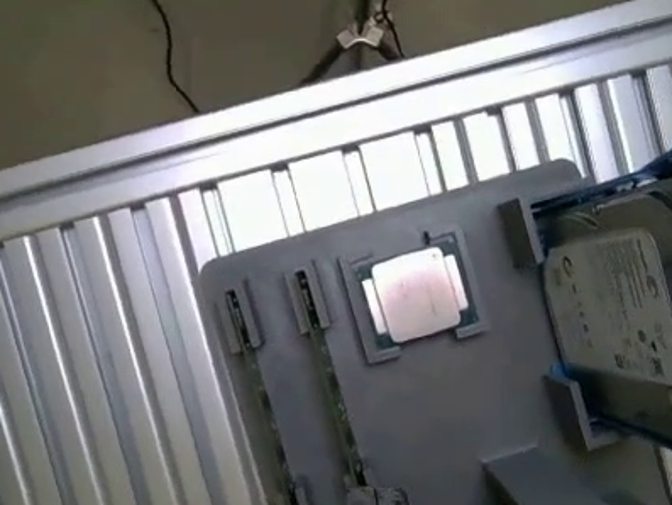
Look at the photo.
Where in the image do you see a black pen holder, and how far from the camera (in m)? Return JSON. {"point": null, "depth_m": null}
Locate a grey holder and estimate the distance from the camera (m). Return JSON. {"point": [456, 429], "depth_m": 0.35}
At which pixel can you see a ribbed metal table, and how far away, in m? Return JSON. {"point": [85, 412], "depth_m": 0.35}
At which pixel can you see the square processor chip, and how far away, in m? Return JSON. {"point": [420, 297], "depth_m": 0.34}
